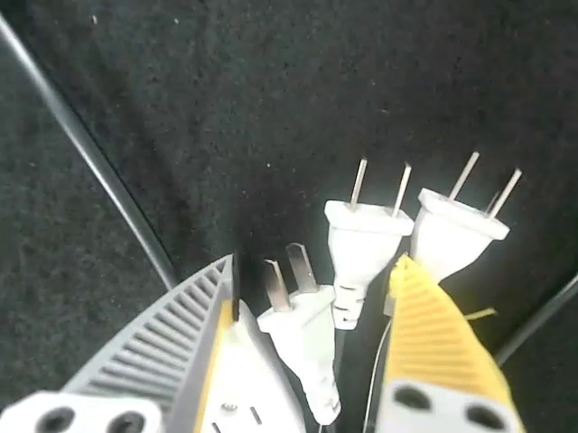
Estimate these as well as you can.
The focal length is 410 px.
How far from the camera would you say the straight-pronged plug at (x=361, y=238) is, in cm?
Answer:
About 9.9 cm.
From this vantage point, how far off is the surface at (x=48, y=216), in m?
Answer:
About 0.116 m.
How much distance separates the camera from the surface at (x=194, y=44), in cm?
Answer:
About 10.6 cm.
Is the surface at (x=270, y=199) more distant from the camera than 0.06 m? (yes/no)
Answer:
Yes.
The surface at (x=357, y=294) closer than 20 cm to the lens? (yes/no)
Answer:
Yes.
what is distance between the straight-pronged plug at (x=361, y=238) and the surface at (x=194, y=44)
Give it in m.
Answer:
About 0.065 m.
